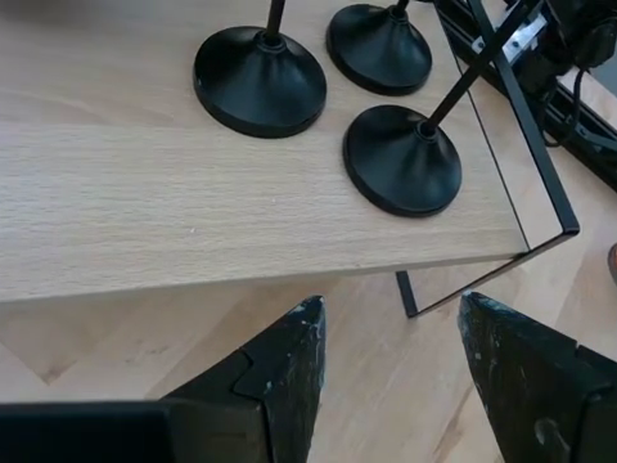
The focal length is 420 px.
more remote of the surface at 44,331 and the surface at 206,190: the surface at 44,331
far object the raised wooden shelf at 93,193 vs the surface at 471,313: the raised wooden shelf at 93,193
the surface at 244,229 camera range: 19.1 cm
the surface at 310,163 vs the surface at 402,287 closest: the surface at 310,163
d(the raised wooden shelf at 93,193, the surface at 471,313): 15.7 cm
